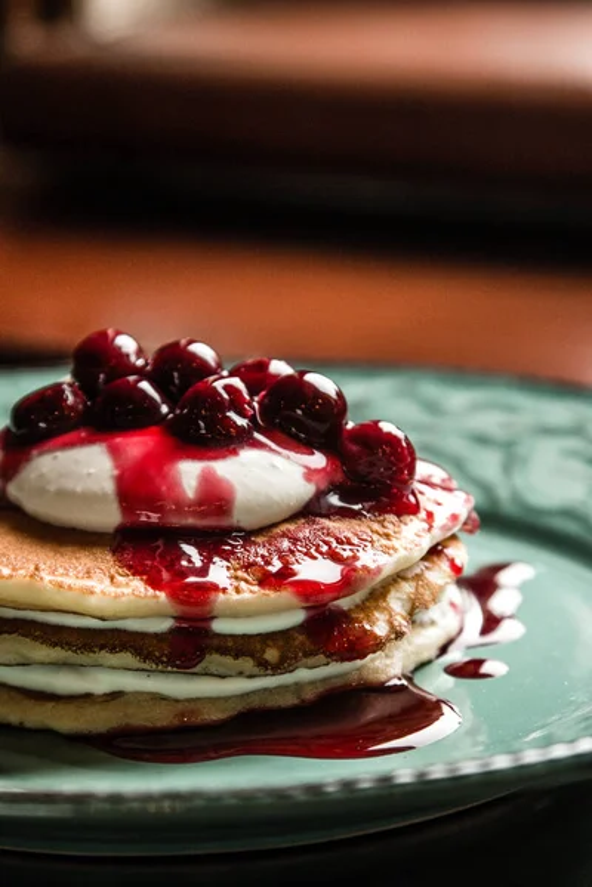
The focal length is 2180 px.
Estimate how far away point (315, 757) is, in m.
0.437
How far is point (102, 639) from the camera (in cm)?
44.5
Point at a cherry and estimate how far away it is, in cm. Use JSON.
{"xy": [305, 407], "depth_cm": 46.9}
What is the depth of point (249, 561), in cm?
45.0
